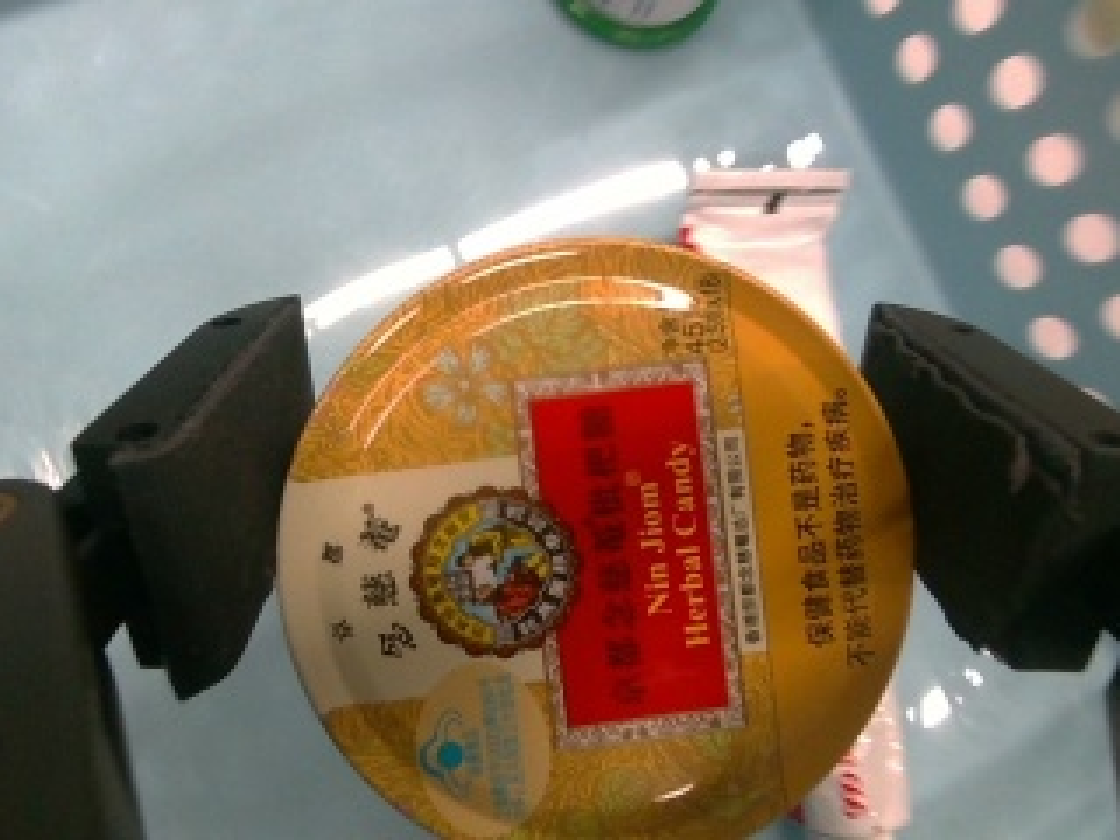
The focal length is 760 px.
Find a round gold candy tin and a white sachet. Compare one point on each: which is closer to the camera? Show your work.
Round gold candy tin: at (586, 540), depth ~ 7.2 cm
White sachet: at (764, 218), depth ~ 14.6 cm
Depths: 7.2 < 14.6
Answer: round gold candy tin
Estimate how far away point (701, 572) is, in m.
0.07
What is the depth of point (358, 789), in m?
0.14
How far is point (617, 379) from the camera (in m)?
0.07
